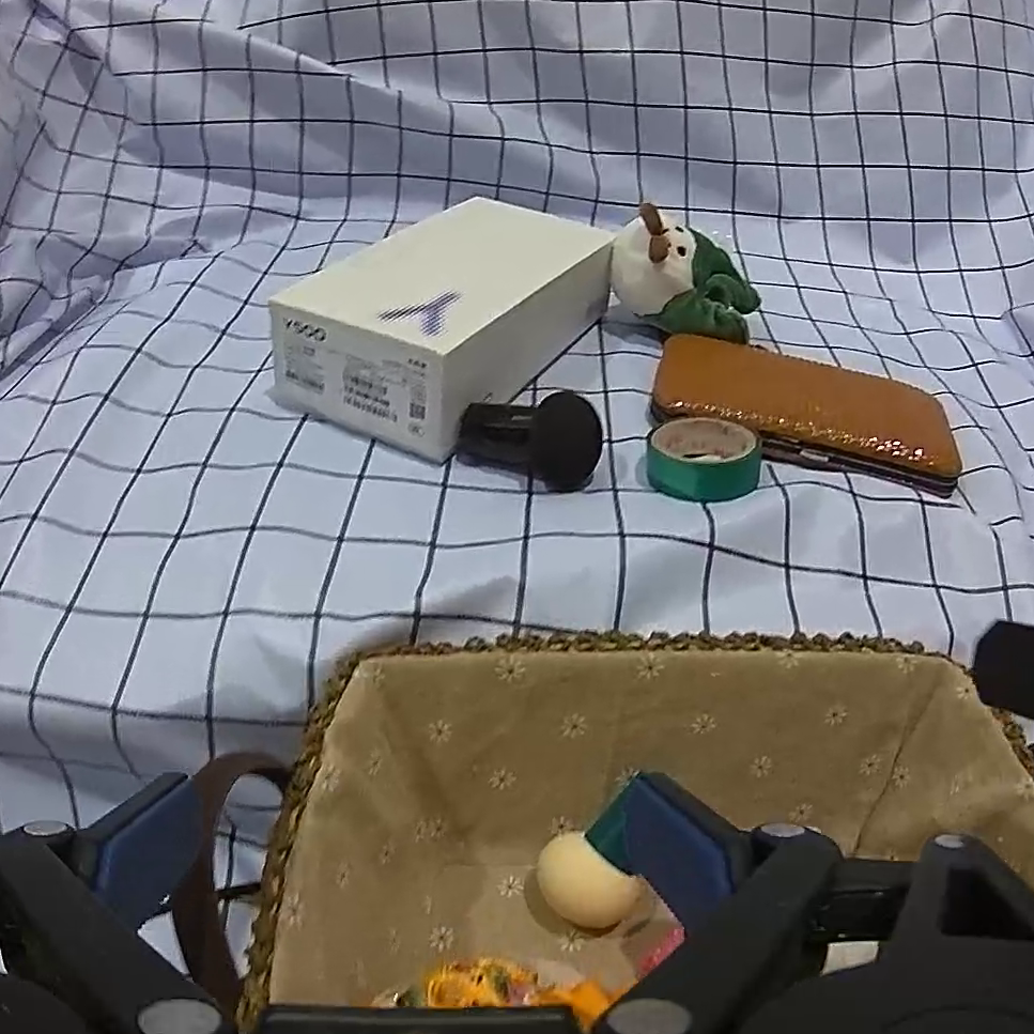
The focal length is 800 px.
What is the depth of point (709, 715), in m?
0.265
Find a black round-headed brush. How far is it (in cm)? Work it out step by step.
Location: (545, 436)
Endpoints: (466, 410), (601, 453)
Size in pixels = √((601 - 466)² + (453 - 410)²) = 142 px
Real size ≈ 5.9 cm
Depth = focal length × real size / size in pixels = 800 × 5.9 / 142 = 33.2 cm
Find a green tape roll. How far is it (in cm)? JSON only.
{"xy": [706, 458], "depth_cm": 30.5}
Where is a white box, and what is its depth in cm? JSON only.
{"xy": [437, 325], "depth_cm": 31.4}
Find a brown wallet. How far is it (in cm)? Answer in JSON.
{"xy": [807, 412], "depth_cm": 32.9}
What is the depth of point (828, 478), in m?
0.306
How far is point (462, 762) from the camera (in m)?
0.281
